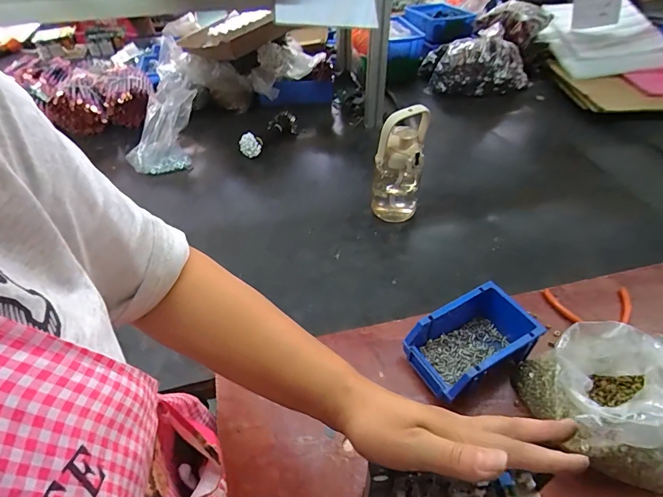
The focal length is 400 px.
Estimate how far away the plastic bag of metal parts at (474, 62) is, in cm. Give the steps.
Opposite edges: (418, 72), (522, 60)
Real span ≈ 33.3 cm
Span in pixels = √((522 − 418)² + (72 − 60)²) = 105 px
Depth = focal length × real span / span in pixels = 400 × 33.3 / 105 = 126.9 cm
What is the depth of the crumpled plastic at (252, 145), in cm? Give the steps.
Opposite edges: (239, 139), (261, 152)
Real span ≈ 6.6 cm
Span in pixels = √((261 − 239)² + (152 − 139)²) = 26 px
Depth = focal length × real span / span in pixels = 400 × 6.6 / 26 = 101.5 cm
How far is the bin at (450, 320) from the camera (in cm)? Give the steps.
Opposite edges: (417, 374), (525, 310)
Real span ≈ 17.6 cm
Span in pixels = √((525 − 417)² + (374 − 310)²) = 126 px
Depth = focal length × real span / span in pixels = 400 × 17.6 / 126 = 55.9 cm
